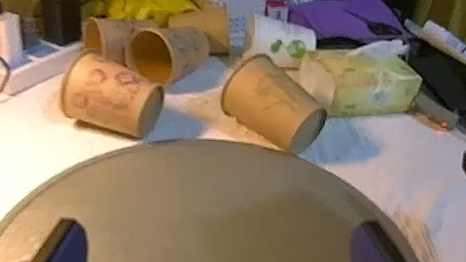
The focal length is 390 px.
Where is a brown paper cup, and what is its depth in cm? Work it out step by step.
Position in the image: (262, 95)
Opposite edges: (232, 72), (311, 143)
Size in the image = sqrt((311 - 232)**2 + (143 - 72)**2) = 106 px
Physical size ~ 9.7 cm
Depth = focal length * physical size / size in the image = 390 * 9.7 / 106 = 35.7 cm
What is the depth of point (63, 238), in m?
0.10
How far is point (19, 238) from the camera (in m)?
0.25
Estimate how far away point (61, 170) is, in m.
0.32
